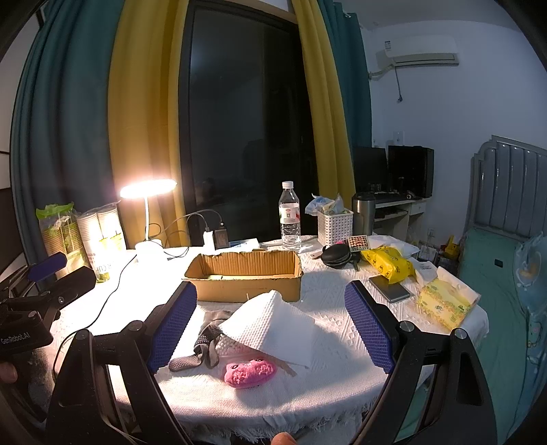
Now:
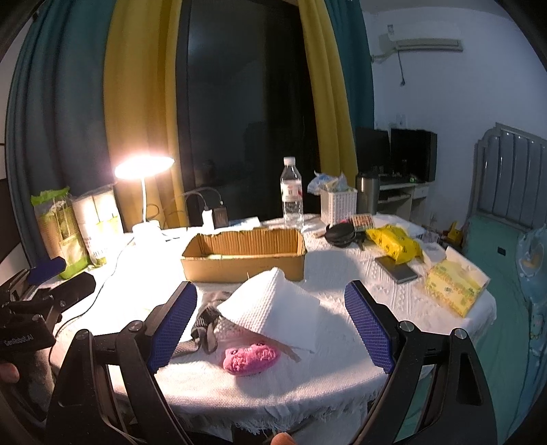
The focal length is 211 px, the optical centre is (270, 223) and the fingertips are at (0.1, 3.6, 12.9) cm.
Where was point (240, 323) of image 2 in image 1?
[240, 341]
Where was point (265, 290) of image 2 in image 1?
[263, 310]
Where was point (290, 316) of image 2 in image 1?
[287, 335]
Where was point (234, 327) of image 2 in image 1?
[234, 344]
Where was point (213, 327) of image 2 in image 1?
[214, 343]
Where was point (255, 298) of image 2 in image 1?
[254, 318]
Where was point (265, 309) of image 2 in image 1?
[263, 328]
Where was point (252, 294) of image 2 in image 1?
[251, 313]
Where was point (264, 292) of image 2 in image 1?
[263, 312]
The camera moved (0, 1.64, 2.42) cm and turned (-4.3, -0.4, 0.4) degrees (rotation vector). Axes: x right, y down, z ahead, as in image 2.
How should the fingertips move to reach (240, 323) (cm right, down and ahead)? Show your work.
In image 1: (240, 341)
Lens distortion: too large to triangulate
Depth by eye ≈ 27.0 cm
Right of the camera ≈ -4.2 cm
Down from the camera ≈ 14.0 cm
From the fingertips = (right, down, depth) - fingertips = (-4.2, 14.0, 27.0) - (0.1, 3.6, 12.9) = (-4.3, 10.4, 14.1) cm
Between the fingers? no
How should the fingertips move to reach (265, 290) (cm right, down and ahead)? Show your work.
In image 1: (263, 310)
Lens distortion: small
With the camera's turn undone = (263, 310) rotated by (4.3, 0.4, -0.4) degrees = (265, 292)
Shift in y = 292 - 290 = 2 px, too small to triangulate
Depth by eye ≈ 29.1 cm
Right of the camera ≈ -0.8 cm
Down from the camera ≈ 9.5 cm
From the fingertips = (right, down, depth) - fingertips = (-0.8, 9.5, 29.1) - (0.1, 3.6, 12.9) = (-0.9, 5.9, 16.2) cm
Between the fingers? no
